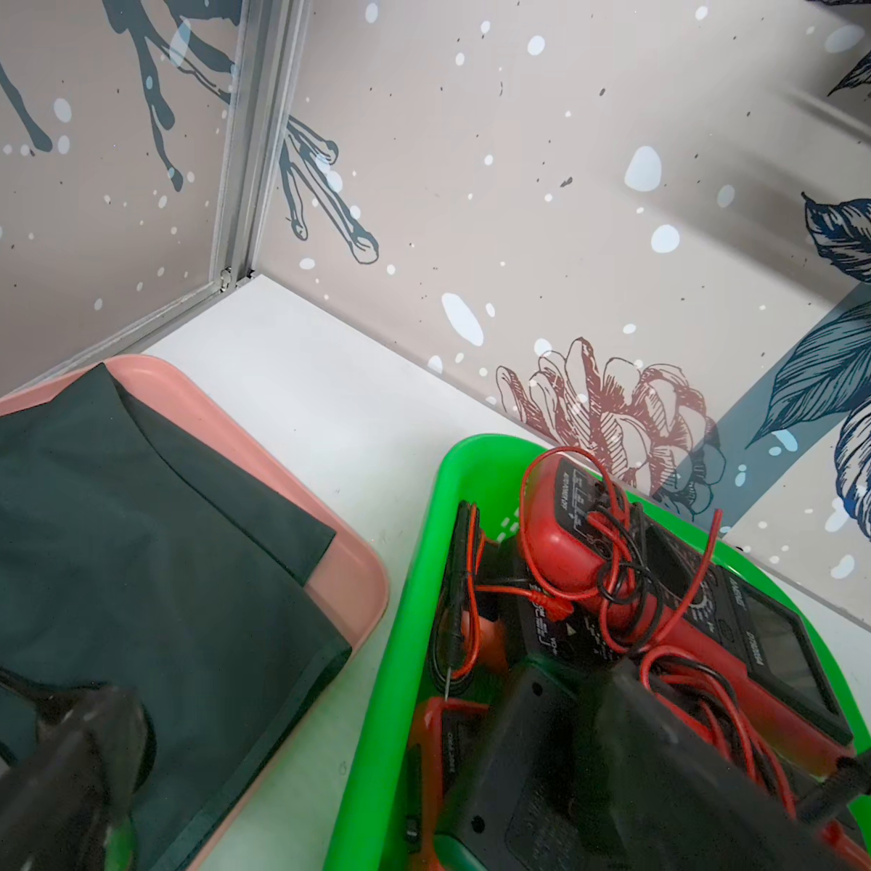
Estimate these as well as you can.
- How far must the end effector move forward until its tips are level with the green basket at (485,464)?
- Around 8.3 inches forward.
- How far must the end effector move forward until its tips are level with the red multimeter at (741,633)?
- Around 4.8 inches forward.
- How far must the end effector move forward until its tips are level with the pink tray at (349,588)?
- Around 7.1 inches forward.
- The gripper must shift which way to line up with the red multimeter at (741,633), left or right?
- Confirmed: right.
- Test item: indicate whether the green basket is located left or right of the gripper.
- The green basket? right.
- Which side would I find the pink tray on relative to my fingers, left or right?
- Left!
